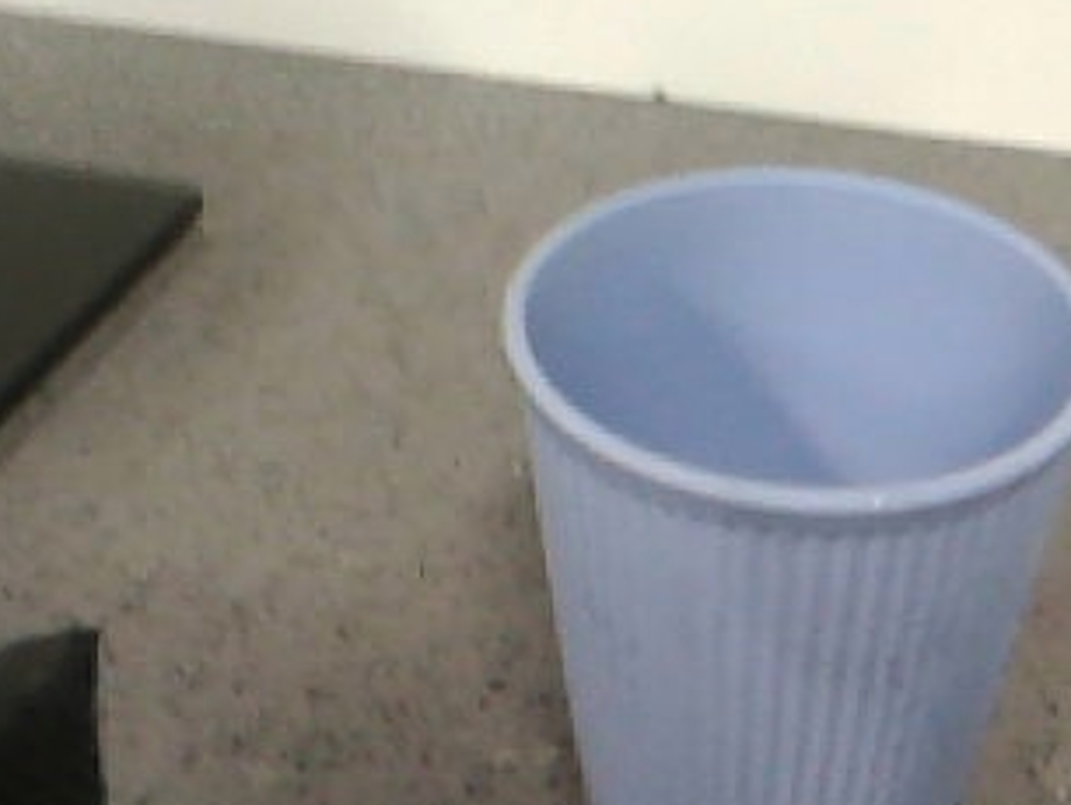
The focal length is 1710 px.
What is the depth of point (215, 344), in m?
0.413
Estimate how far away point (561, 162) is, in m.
0.491
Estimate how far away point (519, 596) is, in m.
0.341
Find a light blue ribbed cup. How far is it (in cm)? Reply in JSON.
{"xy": [813, 386], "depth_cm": 27.7}
